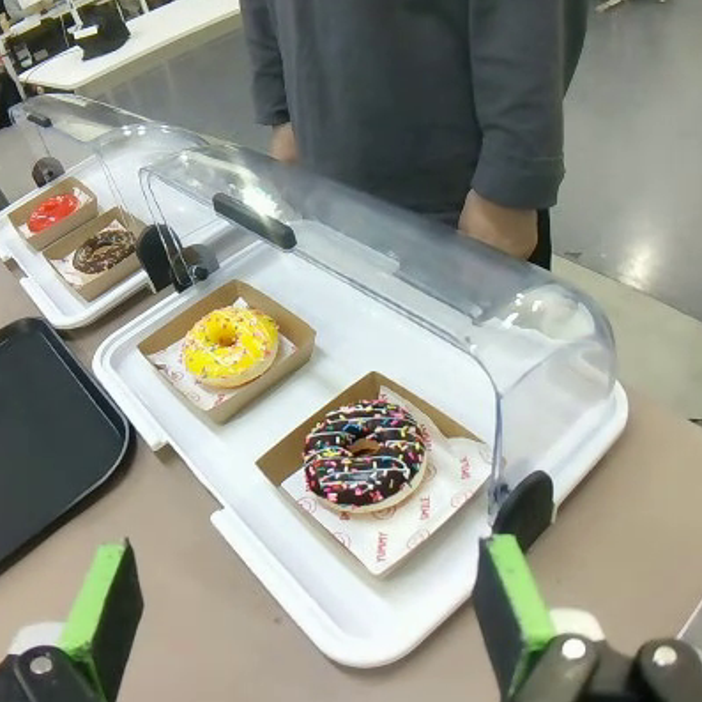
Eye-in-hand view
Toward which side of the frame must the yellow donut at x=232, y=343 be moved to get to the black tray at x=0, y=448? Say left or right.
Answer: left
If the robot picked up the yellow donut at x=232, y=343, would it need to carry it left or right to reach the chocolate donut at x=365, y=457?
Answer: right
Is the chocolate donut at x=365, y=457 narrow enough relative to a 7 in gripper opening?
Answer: Yes.
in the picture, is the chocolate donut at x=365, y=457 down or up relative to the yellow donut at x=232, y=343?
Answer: down
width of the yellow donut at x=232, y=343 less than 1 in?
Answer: No.
